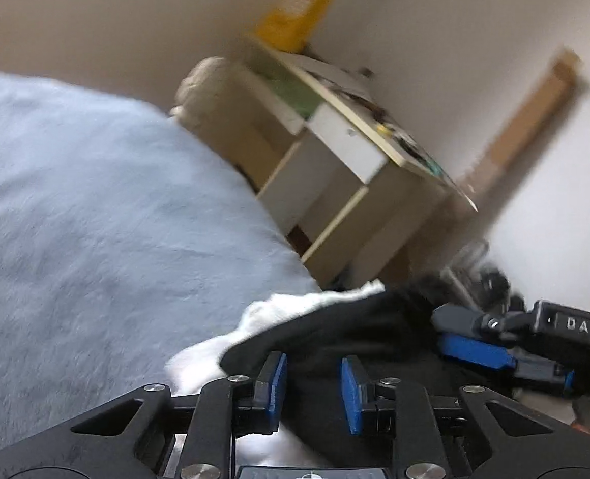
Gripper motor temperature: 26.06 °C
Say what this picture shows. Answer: A gripper with blue fingertips is at some black and white fabric beside a blue-grey cloth surface, with a cluttered pale desk in the background.
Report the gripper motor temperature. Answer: The gripper motor temperature is 26.06 °C.
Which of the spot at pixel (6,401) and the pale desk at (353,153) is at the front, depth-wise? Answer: The spot at pixel (6,401)
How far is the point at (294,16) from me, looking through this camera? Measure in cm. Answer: 106.0 centimeters
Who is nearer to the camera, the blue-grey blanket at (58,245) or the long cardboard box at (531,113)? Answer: The blue-grey blanket
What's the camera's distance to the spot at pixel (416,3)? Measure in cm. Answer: 128.2 centimeters
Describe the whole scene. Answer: A black gripper with blue fingertips is in front of a bundle of black and white fabric, next to a large blue-grey cloth surface. Behind it, a pale desk with a white drawer front and assorted items on top stands in a tilted, slightly blurry view. A long brown object leans near the pale wall on the right.
